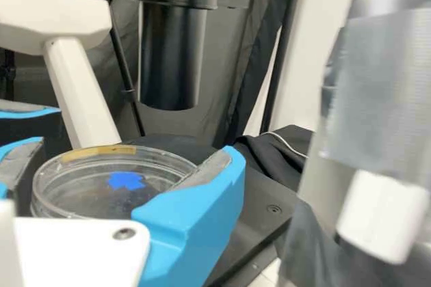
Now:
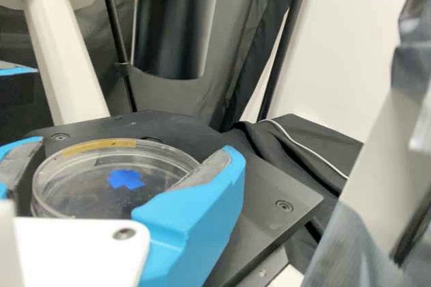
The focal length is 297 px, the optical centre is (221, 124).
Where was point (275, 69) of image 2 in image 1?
[273, 84]
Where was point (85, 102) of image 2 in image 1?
[100, 131]
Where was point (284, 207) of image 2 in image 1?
[274, 210]
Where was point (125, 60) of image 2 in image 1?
[131, 87]
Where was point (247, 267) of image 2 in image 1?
[242, 260]
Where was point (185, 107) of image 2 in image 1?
[189, 126]
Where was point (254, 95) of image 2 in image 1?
[255, 109]
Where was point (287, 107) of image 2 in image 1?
[288, 119]
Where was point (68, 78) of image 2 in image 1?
[85, 111]
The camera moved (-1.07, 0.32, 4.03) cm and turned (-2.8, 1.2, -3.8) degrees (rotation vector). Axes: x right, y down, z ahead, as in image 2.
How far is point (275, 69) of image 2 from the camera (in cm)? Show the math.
In image 1: (273, 84)
Lens distortion: small
Without the rotation = (273, 84) rotated by (2.8, -1.2, 3.8) degrees = (270, 73)
Shift in x = 270 - 275 = -5 px, too small to triangulate
Depth ≈ 99.1 cm
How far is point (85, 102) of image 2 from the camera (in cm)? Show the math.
In image 1: (100, 131)
Lens distortion: small
Without the rotation = (100, 131) rotated by (2.8, -1.2, 3.8) degrees = (93, 108)
Shift in x = 93 - 85 = 8 px, too small to triangulate
Depth ≈ 28.1 cm
